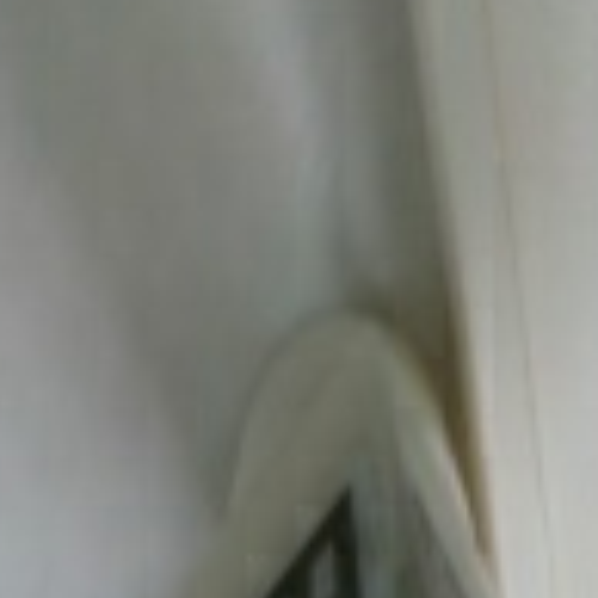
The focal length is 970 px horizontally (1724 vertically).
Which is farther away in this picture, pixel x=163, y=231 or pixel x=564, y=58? Pixel x=163, y=231 lies farther out.
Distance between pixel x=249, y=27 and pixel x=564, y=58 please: Roughly 4.6 centimetres in a straight line.
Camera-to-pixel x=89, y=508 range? Somewhere near 14.8 centimetres.
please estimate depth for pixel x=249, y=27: Approximately 14.0 centimetres.
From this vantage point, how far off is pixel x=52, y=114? 14.1 centimetres, roughly.
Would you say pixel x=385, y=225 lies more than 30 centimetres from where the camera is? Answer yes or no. no
